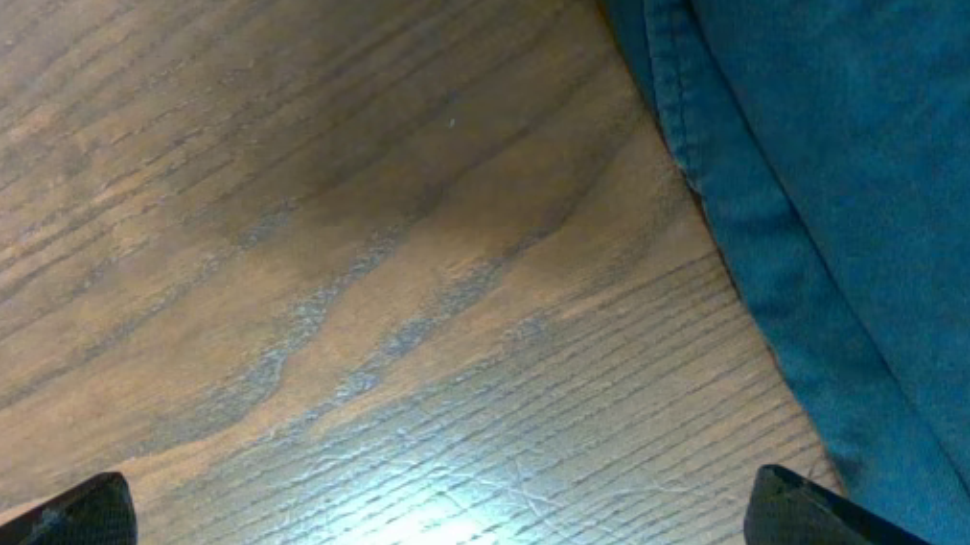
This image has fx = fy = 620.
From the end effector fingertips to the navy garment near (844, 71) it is 5.8 inches.
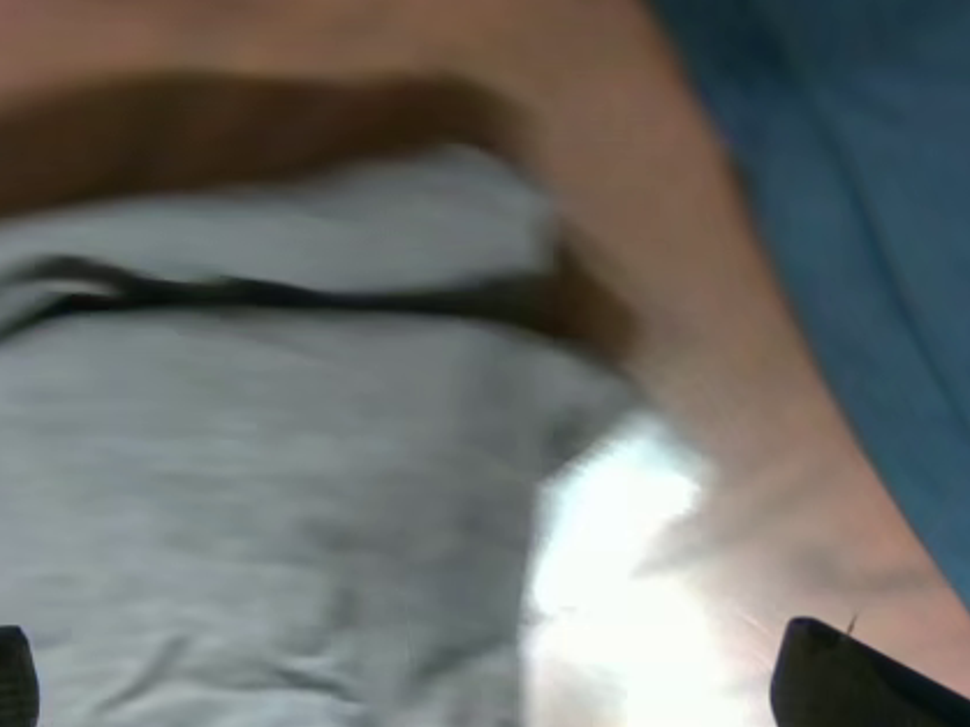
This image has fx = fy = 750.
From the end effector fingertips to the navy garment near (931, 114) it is 7.6 inches.
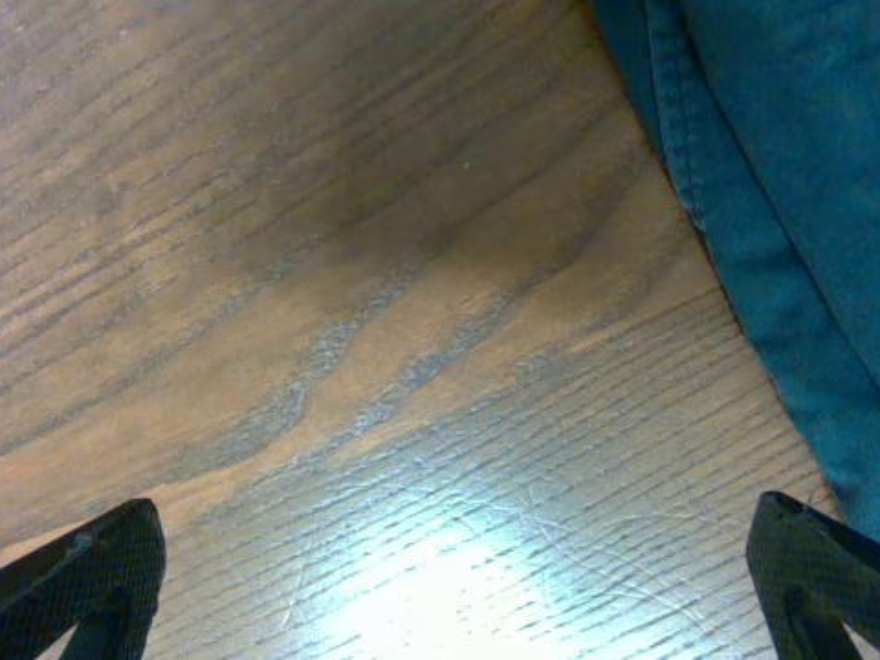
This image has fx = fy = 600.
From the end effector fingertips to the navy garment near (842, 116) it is 5.8 inches.
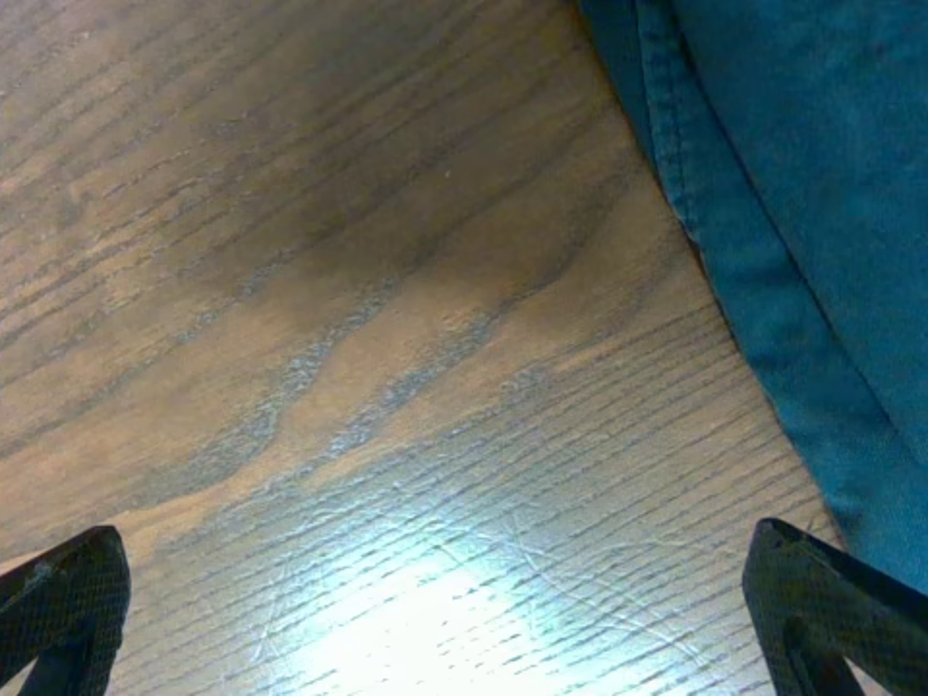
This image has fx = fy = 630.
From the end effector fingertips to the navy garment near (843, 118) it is 5.9 inches.
